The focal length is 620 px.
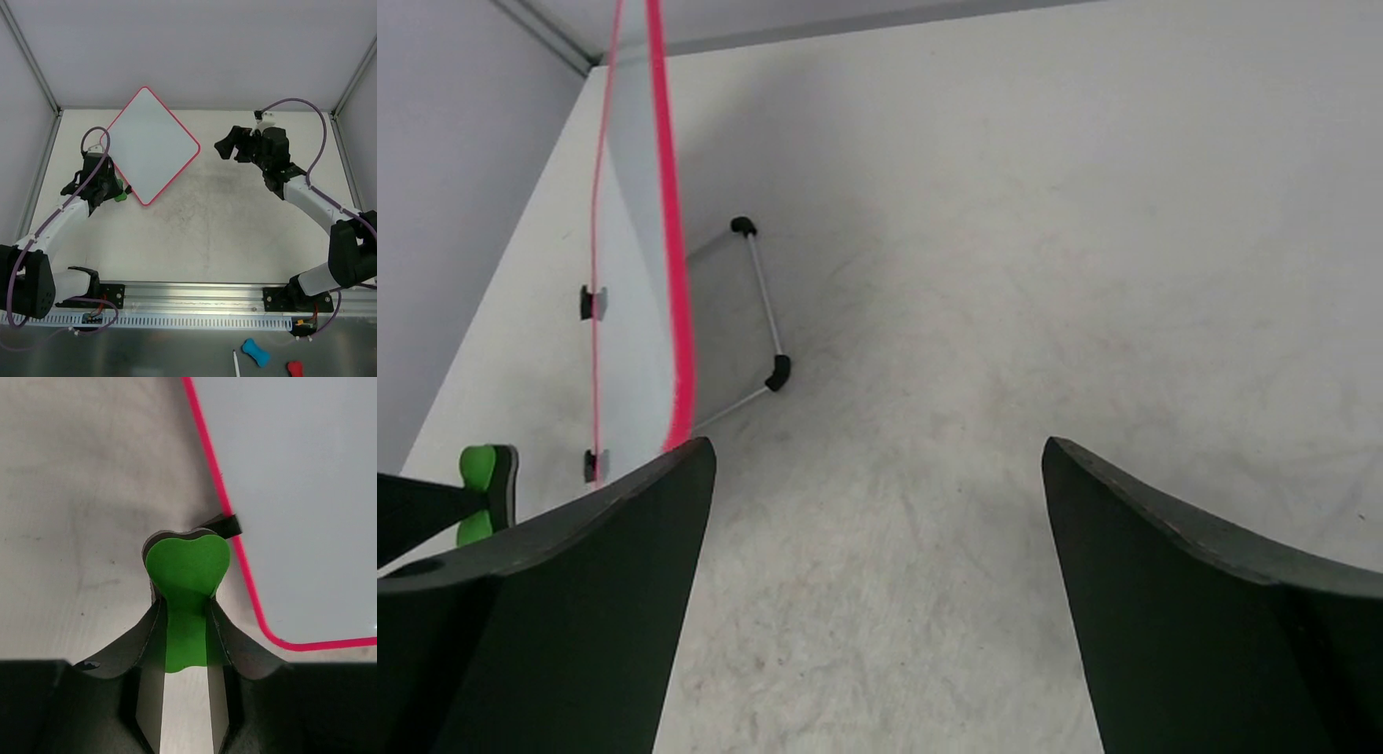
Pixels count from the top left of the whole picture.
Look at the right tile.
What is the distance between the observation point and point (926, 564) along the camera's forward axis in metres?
0.334

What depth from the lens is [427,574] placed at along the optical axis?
70 millimetres

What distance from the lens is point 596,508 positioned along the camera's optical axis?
0.323ft

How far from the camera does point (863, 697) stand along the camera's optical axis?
0.328 meters

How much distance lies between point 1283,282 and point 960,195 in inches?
7.53

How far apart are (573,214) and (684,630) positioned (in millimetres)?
442

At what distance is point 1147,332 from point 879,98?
278 mm

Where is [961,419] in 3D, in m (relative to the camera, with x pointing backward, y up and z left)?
(-0.349, -0.020, -0.046)

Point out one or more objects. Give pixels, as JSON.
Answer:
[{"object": "thin wire stand", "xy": [768, 313]}]

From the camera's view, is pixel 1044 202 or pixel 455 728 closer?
pixel 455 728

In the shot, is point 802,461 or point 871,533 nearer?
point 871,533

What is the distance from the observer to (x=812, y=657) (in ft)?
1.137

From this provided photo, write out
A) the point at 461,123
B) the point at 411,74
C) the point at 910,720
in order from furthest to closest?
the point at 461,123, the point at 411,74, the point at 910,720

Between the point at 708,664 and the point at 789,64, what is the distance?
479 mm

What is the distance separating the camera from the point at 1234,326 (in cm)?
29.9

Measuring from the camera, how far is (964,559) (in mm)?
325

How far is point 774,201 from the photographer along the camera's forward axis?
48.1 centimetres

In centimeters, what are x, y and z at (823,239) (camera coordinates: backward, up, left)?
(-44.3, 10.5, 4.3)
